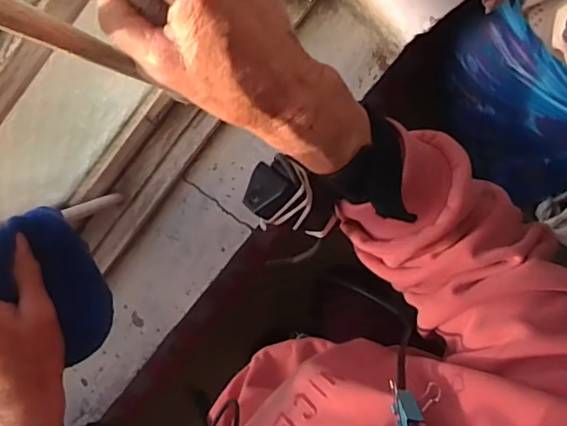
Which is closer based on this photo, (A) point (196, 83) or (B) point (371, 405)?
(A) point (196, 83)

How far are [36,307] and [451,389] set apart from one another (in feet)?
0.91

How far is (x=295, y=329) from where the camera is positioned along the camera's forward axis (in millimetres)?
1017

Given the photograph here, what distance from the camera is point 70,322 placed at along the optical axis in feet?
1.26

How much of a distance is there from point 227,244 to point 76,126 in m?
0.28

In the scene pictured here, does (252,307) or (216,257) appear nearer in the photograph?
(216,257)

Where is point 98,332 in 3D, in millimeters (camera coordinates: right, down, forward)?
(-145, 94, 401)

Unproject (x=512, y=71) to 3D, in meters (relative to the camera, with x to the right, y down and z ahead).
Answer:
(0.255, -0.157, 0.588)

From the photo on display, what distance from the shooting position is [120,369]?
71.8 centimetres

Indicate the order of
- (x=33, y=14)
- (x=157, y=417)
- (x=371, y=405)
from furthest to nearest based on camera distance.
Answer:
(x=157, y=417) → (x=371, y=405) → (x=33, y=14)

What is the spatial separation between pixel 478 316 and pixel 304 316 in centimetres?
69.9

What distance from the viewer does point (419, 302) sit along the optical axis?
1.237 ft

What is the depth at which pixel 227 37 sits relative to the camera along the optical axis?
243 millimetres

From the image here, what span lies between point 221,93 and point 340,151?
7.6 cm

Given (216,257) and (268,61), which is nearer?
(268,61)

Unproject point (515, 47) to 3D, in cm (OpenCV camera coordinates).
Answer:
(24.8, -17.7, 56.5)

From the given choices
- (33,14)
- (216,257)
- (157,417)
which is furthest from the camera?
(157,417)

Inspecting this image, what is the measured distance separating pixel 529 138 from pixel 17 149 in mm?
693

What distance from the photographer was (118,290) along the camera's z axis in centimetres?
69.7

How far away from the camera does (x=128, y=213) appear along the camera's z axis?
66.8 cm

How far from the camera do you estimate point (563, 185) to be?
0.83 metres

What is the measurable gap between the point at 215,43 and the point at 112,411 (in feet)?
2.98

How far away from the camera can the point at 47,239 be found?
0.38 metres
